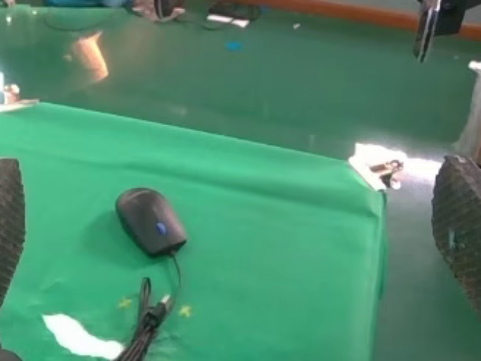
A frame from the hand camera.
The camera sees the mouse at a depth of 29.2 in.
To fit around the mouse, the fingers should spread 2.4 in.
